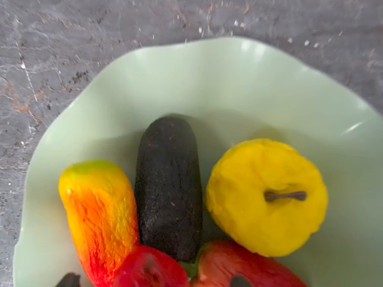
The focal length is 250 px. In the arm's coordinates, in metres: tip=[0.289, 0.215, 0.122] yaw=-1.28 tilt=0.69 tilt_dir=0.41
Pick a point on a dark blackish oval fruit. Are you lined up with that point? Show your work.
Dark blackish oval fruit: pixel (169, 188)
Where the gripper would land if lowered vertically: (164, 265)
Error right in the picture ≈ 0.001 m
Error up in the picture ≈ 0.035 m
Picture right, in the arm's axes = (cos(yaw), sin(yaw)) = (cos(-1.28), sin(-1.28)) = (0.287, -0.958)
Picture up, in the arm's axes = (-sin(yaw), cos(yaw)) = (0.958, 0.287)
Move = error right × picture right + error up × picture up = 0.001 × (0.287, -0.958) + 0.035 × (0.958, 0.287) = (0.034, 0.009) m
Target = tip + move = (0.289, 0.215) + (0.034, 0.009) = (0.323, 0.224) m
Length of the move = √(0.034² + 0.009²) = 0.035 m
Lined up (within 0.02 m)? 0.035 ≥ 0.02, so no
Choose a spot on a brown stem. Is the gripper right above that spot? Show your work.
Brown stem: pixel (267, 196)
Where the gripper would land if lowered vertically: (164, 265)
Error right in the picture ≈ 0.056 m
Error up in the picture ≈ 0.030 m
Picture right, in the arm's axes = (cos(yaw), sin(yaw)) = (cos(-1.28), sin(-1.28)) = (0.287, -0.958)
Picture up, in the arm's axes = (-sin(yaw), cos(yaw)) = (0.958, 0.287)
Move = error right × picture right + error up × picture up = 0.056 × (0.287, -0.958) + 0.030 × (0.958, 0.287) = (0.045, -0.045) m
Target = tip + move = (0.289, 0.215) + (0.045, -0.045) = (0.334, 0.170) m
Length of the move = √(0.045² + (-0.045)²) = 0.064 m
Lined up (within 0.02 m)? 0.064 ≥ 0.02, so no
